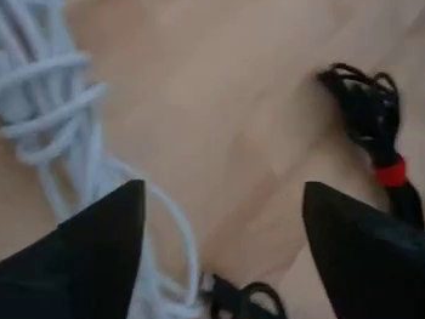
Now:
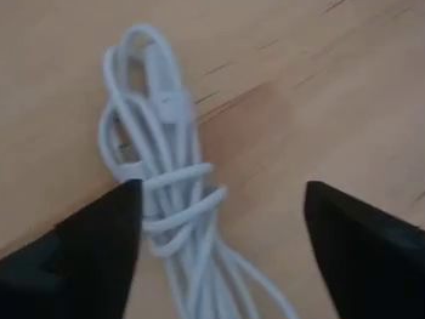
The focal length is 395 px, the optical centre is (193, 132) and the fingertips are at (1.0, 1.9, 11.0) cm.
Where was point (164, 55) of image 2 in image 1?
out of view
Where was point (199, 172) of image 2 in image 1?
[78, 60]
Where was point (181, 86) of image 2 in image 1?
out of view
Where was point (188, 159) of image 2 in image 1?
[62, 48]
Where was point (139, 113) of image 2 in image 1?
out of view
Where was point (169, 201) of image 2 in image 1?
[45, 95]
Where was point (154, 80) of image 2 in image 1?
out of view
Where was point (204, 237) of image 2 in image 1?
[93, 133]
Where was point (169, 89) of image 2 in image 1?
out of view
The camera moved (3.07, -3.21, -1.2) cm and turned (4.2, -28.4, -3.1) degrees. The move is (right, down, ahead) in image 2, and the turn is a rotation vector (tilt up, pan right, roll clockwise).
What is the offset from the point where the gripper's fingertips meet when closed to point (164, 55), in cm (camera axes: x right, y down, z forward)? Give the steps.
Match in image 1: out of view, so can't triangulate
Estimated depth ≈ 16.9 cm
Right of the camera = (x − centre x) × depth ÷ focal length = (164 − 193) × 16.9 ÷ 395 = -1.2 cm
Down from the camera = (y − centre y) × depth ÷ focal length = (55 − 132) × 16.9 ÷ 395 = -3.3 cm
From the fingertips = (right, down, depth) − fingertips = (-1.2, -3.3, 16.9) − (1.0, 1.9, 11.0) = (-2.2, -5.2, 5.9) cm
If I closed now, would that point be between the fingertips? no
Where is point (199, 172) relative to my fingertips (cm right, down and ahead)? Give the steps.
Match in image 1: (78, 60)
Lens distortion: small
Corrected for the turn = (78, 60) rotated by (-4.2, 28.4, 3.1) degrees = (282, 90)
Shift in x = 282 − 199 = 83 px
Pixels from centre = 282 − 193 = 89 px
Depth = (focal length × move right − pixels from centre × move ahead) ÷ shift = (395 × 3.07 − 89 × (-1.2)) ÷ 83 = (1212.65 − (-106.8)) ÷ 83 = 1319.45 ÷ 83 = 15.9 cm
Right of the camera = (x − centre x) × depth ÷ focal length = (199 − 193) × 15.9 ÷ 395 = 0.2 cm
Down from the camera = (y − centre y) × depth ÷ focal length = (172 − 132) × 15.9 ÷ 395 = 1.6 cm
From the fingertips = (right, down, depth) − fingertips = (0.2, 1.6, 15.9) − (1.0, 1.9, 11.0) = (-0.8, -0.3, 4.9) cm
If I closed now, would that point be between the fingertips? no
